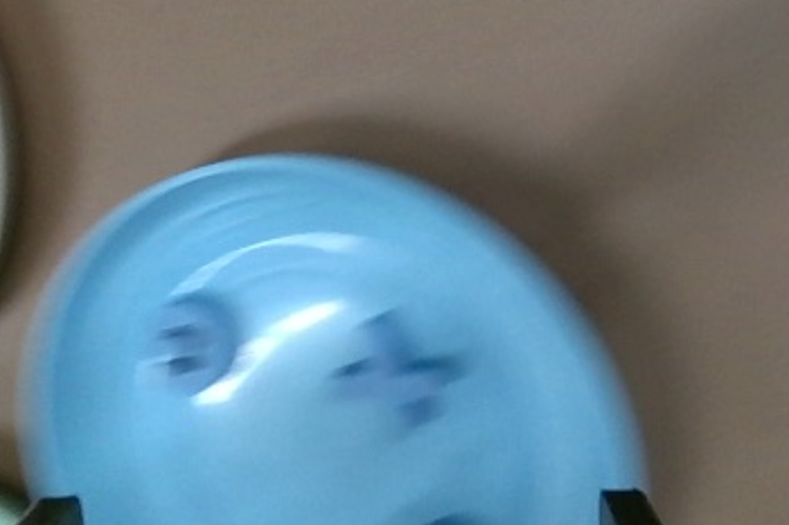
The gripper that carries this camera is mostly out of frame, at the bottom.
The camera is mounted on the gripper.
Question: Which way should I jog the tool to line it up with the blue plate at pixel (x=332, y=435), left or right?
Answer: left

Question: gripper pushed 30 cm where it points... still short of the blue plate at pixel (x=332, y=435)?
Answer: no

